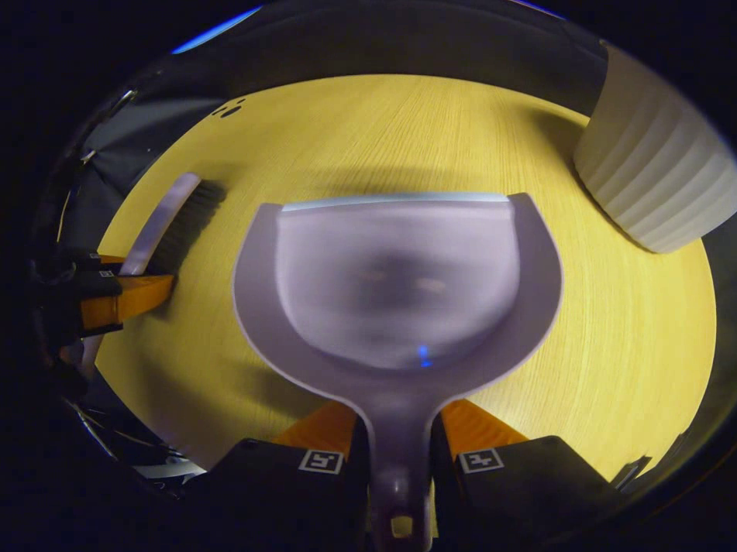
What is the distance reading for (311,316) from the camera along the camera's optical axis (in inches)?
6.23

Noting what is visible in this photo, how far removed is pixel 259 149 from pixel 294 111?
103 mm

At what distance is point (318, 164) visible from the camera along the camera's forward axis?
221 mm

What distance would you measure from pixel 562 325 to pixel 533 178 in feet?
0.515

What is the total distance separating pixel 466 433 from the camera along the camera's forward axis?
0.254 feet

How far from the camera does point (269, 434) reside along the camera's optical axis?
13.7 cm

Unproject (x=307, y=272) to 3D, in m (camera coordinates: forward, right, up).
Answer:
(0.168, -0.042, 0.003)

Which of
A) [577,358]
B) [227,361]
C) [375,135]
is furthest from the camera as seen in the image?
[375,135]

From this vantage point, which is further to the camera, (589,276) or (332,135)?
(332,135)

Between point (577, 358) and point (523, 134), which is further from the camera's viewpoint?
point (523, 134)

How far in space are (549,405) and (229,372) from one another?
24.0 cm

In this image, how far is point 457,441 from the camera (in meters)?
0.073

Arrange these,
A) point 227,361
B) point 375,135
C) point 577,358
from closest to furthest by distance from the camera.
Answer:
point 577,358
point 227,361
point 375,135

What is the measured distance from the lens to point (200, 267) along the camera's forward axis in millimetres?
199

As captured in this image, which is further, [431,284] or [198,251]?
[198,251]

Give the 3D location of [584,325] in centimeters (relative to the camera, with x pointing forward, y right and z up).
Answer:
(12.8, 15.8, -4.1)

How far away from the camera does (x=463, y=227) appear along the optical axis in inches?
6.16

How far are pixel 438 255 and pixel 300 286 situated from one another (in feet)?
0.313

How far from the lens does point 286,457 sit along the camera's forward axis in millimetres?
59

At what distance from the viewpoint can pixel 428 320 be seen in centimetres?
14.6

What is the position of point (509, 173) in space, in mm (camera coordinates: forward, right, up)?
(186, 128, 111)

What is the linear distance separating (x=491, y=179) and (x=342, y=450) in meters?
0.241

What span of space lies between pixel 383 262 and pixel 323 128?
0.220 meters
